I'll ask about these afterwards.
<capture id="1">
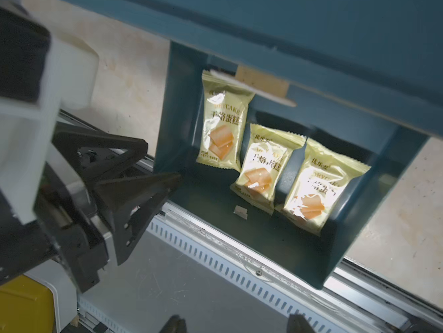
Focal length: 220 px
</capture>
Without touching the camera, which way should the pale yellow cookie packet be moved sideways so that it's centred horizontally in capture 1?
Left
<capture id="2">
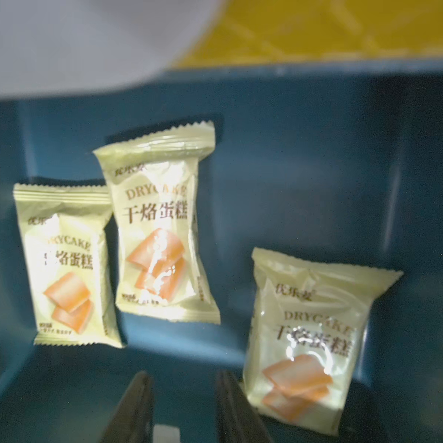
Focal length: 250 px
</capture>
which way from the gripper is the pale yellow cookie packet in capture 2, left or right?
Left
